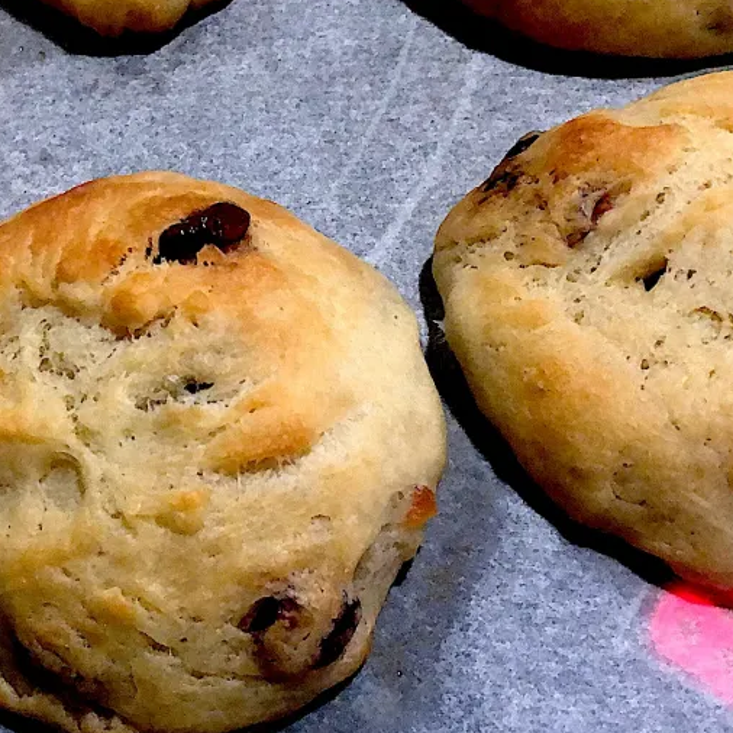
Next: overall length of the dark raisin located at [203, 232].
13mm.
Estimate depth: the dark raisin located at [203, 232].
228mm.
